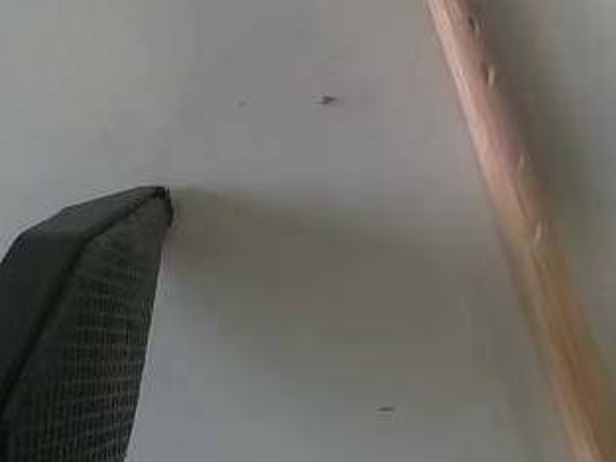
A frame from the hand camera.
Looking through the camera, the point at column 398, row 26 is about 10.7 centimeters away.
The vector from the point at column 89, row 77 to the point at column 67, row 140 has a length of 0.9 centimeters.
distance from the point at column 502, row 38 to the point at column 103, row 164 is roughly 5.9 centimeters
